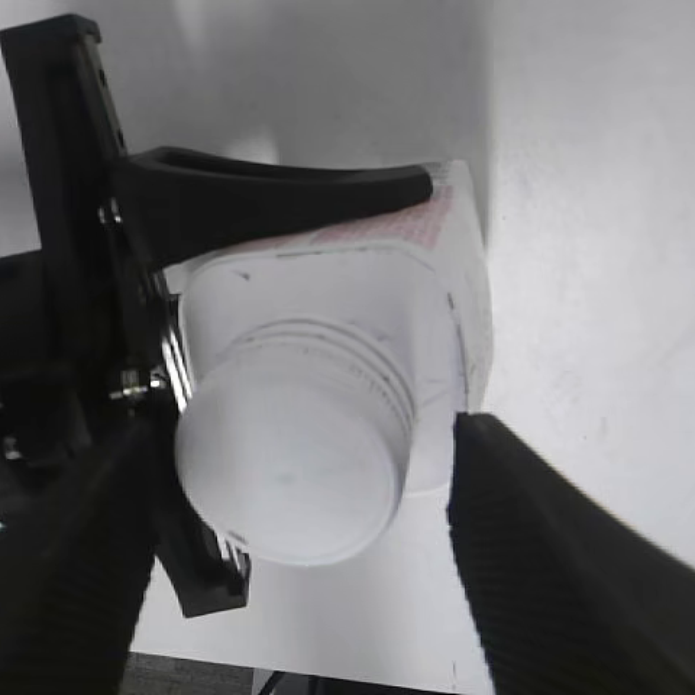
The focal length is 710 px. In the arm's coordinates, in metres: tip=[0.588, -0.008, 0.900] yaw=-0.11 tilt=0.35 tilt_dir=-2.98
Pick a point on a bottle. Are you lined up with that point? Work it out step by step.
Bottle: pixel (339, 340)
Going straight down, the gripper lands at: (304, 470)
Gap right in the image ≈ 0.000 m
Gap up in the image ≈ 0.014 m
Image right, in the arm's axes = (cos(yaw), sin(yaw)) = (cos(-0.11), sin(-0.11)) = (0.994, -0.110)
Image up, in the arm's axes = (-sin(yaw), cos(yaw)) = (0.110, 0.994)
Move = gap right * image right + gap up * image up = 0.000 * (0.994, -0.110) + 0.014 * (0.110, 0.994) = (0.002, 0.014) m
New position = tip + move = (0.588, -0.008) + (0.002, 0.014) = (0.590, 0.006) m
Length of the move = sqrt(0.002^2 + 0.014^2) = 0.014 m
Lined up (within 0.02 m)? 0.014 < 0.02, so yes
